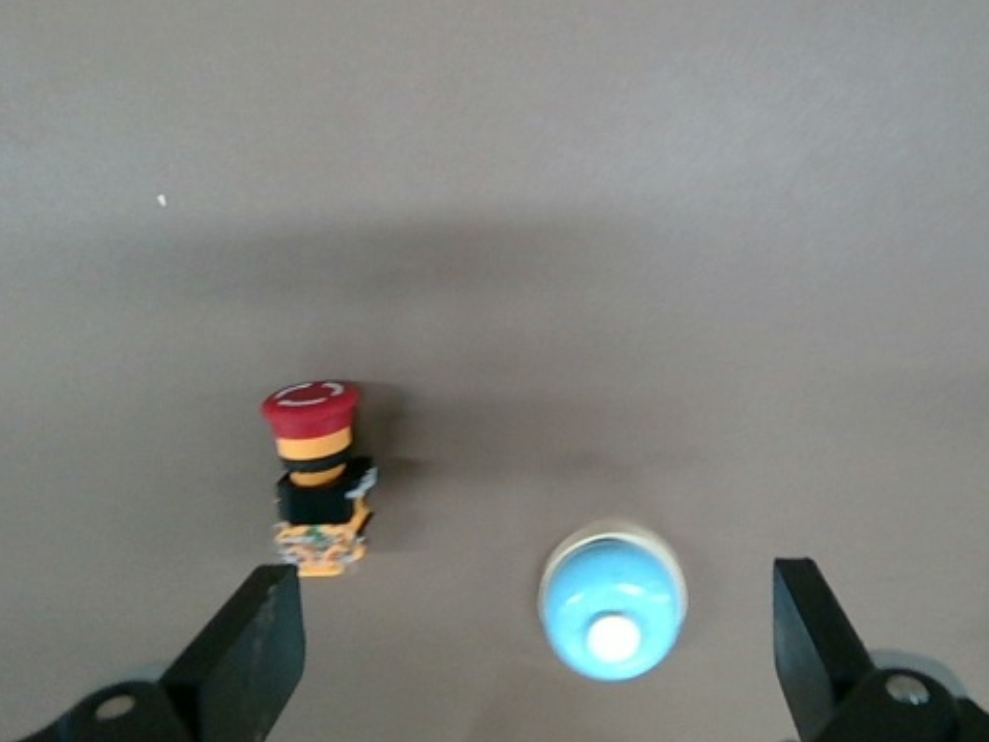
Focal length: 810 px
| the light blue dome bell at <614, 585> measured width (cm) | 6.2 |
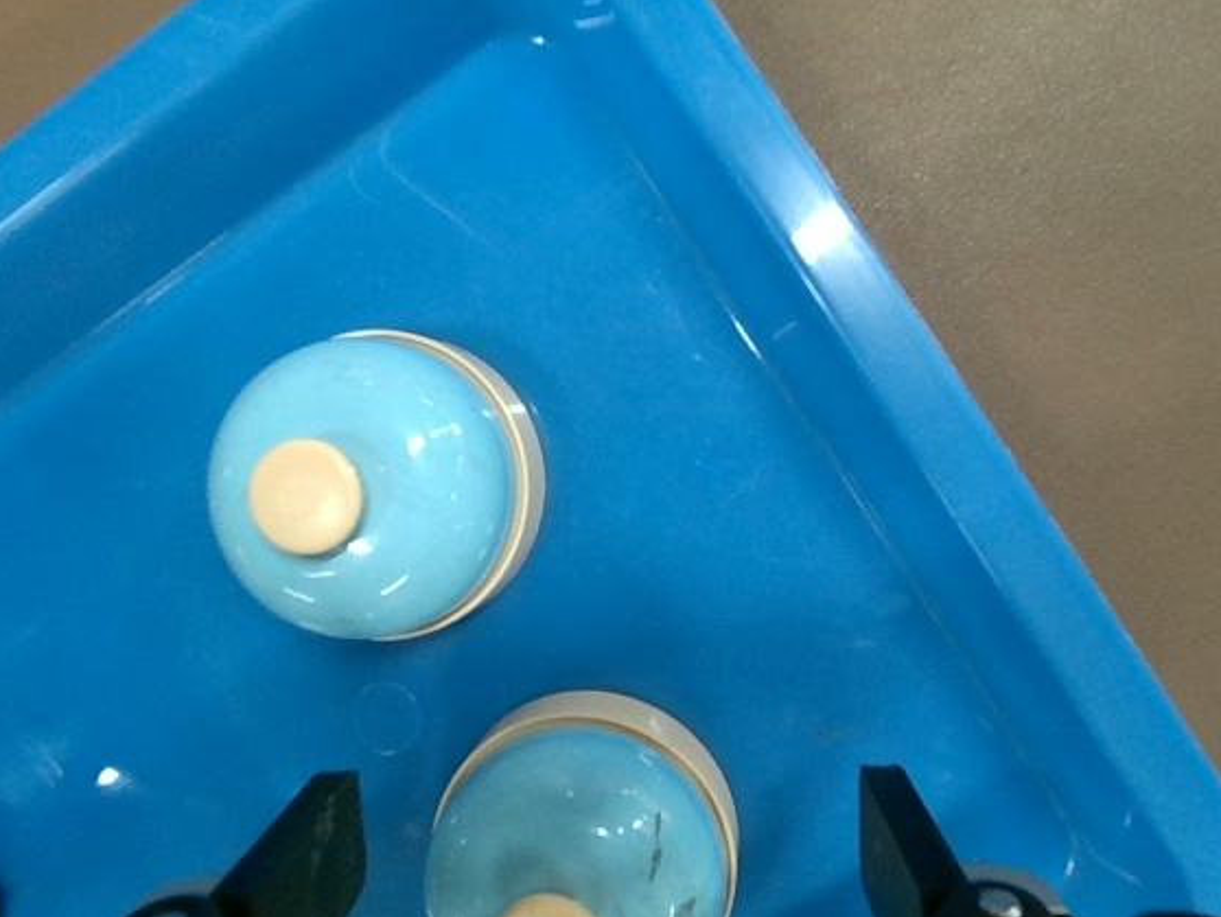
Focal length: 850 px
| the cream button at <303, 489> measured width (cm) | 1.9 |
